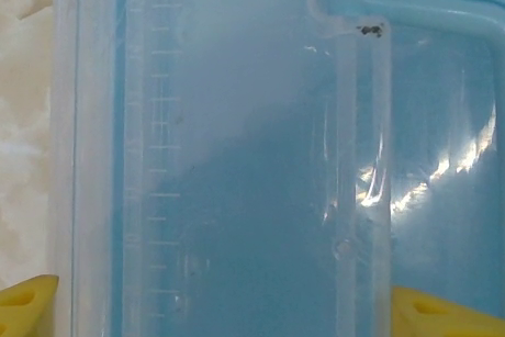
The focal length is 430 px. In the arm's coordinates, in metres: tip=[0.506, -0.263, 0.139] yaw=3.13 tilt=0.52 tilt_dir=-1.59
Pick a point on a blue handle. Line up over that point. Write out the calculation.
Blue handle: pixel (492, 15)
Spot straight below the gripper: (223, 234)
Error right in the picture ≈ 0.142 m
Error up in the picture ≈ 0.115 m
Picture right, in the arm's axes = (cos(yaw), sin(yaw)) = (cos(3.13), sin(3.13)) = (-1.000, 0.012)
Picture up, in the arm's axes = (-sin(yaw), cos(yaw)) = (-0.012, -1.000)
Move = error right * picture right + error up * picture up = 0.142 * (-1.000, 0.012) + 0.115 * (-0.012, -1.000) = (-0.143, -0.113) m
New position = tip + move = (0.506, -0.263) + (-0.143, -0.113) = (0.363, -0.376) m
Distance to move = sqrt((-0.143)^2 + (-0.113)^2) = 0.182 m
Lined up already (within 0.02 m)? 0.182 >= 0.02, so no
